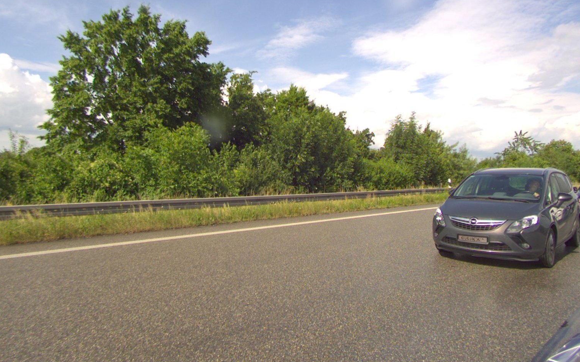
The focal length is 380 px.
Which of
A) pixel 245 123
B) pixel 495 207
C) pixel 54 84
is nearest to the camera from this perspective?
pixel 495 207

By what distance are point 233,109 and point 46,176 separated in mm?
12852

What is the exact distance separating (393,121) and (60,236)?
24.7 meters

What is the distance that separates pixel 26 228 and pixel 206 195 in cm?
666

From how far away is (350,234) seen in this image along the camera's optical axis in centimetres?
951

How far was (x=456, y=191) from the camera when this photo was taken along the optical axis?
7.96 metres

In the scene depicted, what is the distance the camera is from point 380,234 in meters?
9.64

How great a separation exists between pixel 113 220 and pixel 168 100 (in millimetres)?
11939

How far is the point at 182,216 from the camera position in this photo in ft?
35.5

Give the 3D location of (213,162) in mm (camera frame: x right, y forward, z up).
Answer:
(-3747, 18182, 891)

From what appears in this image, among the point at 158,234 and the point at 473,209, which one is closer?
the point at 473,209

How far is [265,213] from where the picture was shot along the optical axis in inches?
510

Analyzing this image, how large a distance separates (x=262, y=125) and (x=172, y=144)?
1108 centimetres

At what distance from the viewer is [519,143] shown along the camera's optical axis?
212ft

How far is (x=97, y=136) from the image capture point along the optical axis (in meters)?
20.7

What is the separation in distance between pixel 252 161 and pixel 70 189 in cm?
826

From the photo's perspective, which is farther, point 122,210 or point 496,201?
point 122,210

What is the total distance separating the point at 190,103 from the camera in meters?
18.3

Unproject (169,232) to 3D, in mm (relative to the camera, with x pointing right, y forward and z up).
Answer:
(-3129, 9612, -1282)

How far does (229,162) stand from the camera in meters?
18.2

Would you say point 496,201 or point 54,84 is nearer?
point 496,201

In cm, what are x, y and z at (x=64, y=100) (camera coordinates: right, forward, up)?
(-1103, 1755, 379)

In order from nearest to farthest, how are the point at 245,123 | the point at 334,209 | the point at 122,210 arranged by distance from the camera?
1. the point at 122,210
2. the point at 334,209
3. the point at 245,123
